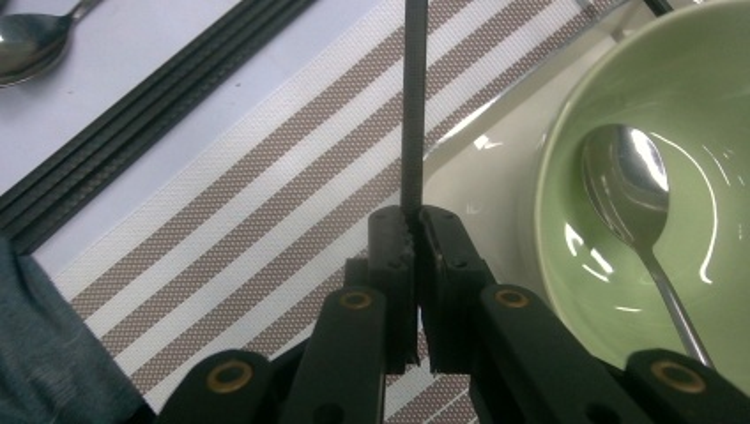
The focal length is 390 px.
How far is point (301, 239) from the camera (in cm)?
17.6
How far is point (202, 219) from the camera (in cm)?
17.8
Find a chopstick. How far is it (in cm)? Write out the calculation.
Pixel: (61, 186)
Edges: (135, 89), (169, 130)
Span in the image = √((169 − 135)² + (130 − 89)²) = 53 px
Real span ≈ 2.4 cm
Depth = focal length × real span / span in the image = 390 × 2.4 / 53 = 17.7 cm
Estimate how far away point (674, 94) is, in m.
0.142
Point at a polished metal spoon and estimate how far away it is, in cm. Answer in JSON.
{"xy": [627, 184], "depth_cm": 14.0}
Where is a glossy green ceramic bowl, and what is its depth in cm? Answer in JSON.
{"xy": [667, 83], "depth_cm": 13.7}
